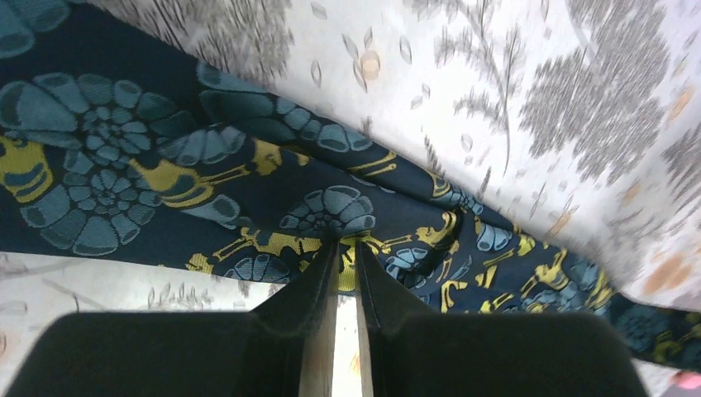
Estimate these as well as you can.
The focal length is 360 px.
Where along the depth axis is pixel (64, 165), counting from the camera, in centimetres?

10.2 cm.

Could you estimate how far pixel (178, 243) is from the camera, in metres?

0.125 m.

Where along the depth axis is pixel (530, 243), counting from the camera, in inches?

7.8 in.

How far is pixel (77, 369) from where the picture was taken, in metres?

0.031 m.

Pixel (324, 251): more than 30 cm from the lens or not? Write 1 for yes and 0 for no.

0

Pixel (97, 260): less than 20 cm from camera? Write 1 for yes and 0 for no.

1

